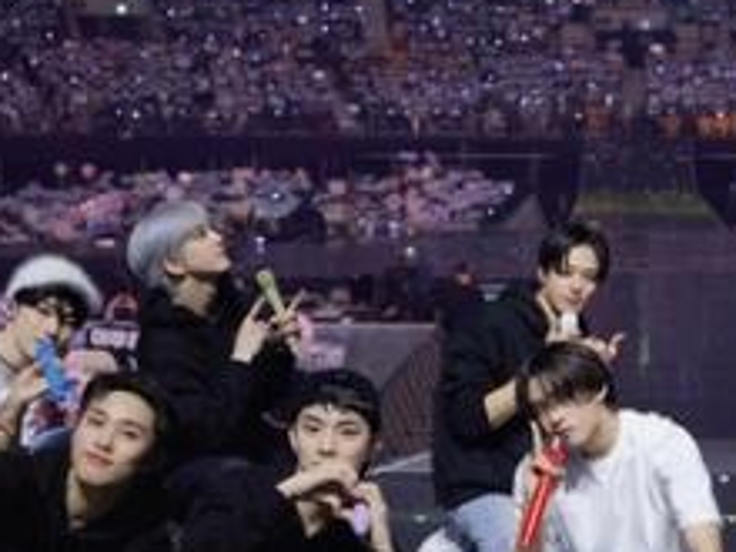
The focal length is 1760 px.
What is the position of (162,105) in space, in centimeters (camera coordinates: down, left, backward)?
(-310, 370, -3307)

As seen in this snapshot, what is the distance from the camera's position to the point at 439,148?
30897 mm

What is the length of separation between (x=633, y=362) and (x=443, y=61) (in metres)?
21.9

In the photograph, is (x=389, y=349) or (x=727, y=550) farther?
(x=389, y=349)

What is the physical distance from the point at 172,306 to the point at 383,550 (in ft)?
6.37

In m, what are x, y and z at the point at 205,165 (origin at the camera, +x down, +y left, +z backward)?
(-1.90, 2.77, -31.30)

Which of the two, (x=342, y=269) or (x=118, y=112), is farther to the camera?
(x=118, y=112)

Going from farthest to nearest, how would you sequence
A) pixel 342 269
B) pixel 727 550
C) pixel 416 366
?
1. pixel 342 269
2. pixel 416 366
3. pixel 727 550

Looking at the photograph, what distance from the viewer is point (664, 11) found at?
1522 inches

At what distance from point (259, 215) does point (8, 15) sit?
15.2 meters

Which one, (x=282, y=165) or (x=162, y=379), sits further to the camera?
(x=282, y=165)

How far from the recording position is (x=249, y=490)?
416 cm

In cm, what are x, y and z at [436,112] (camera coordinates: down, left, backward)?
(-295, -125, -3191)

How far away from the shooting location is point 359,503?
164 inches

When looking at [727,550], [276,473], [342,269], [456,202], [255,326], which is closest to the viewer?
[276,473]

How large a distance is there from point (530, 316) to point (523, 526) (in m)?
1.16

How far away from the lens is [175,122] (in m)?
31.4

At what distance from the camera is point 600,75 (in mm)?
35714

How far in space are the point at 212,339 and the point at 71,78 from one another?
30070 millimetres

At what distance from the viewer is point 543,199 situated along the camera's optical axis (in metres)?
30.4

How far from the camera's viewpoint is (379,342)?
17.2 metres

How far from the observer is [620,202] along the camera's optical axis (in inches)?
1159

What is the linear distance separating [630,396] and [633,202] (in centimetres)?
1578
